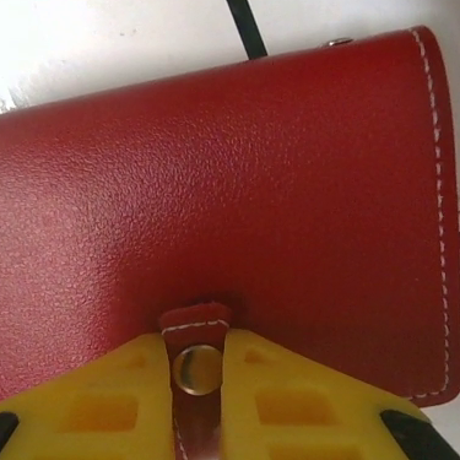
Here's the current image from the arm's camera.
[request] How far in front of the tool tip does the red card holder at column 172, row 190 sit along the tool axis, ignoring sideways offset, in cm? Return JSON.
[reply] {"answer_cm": 1}
